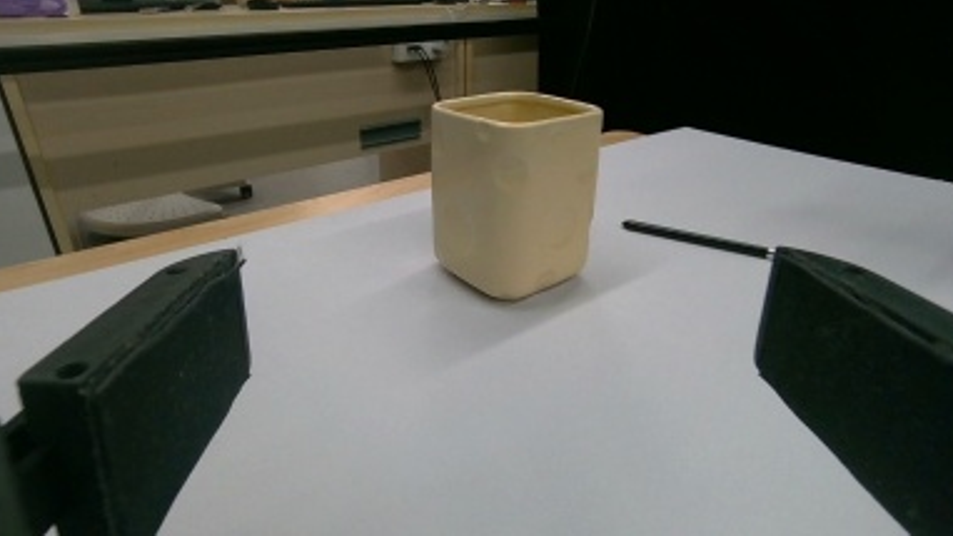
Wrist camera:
What would you say the width of the cup @ (515, 193) is? Answer in a sentence.
In reality, the cup @ (515, 193) is 9.7 centimeters wide.
Estimate how far from the lens the cup @ (515, 193) is. Answer in a sentence.
The range from the camera to the cup @ (515, 193) is 29.1 centimeters.
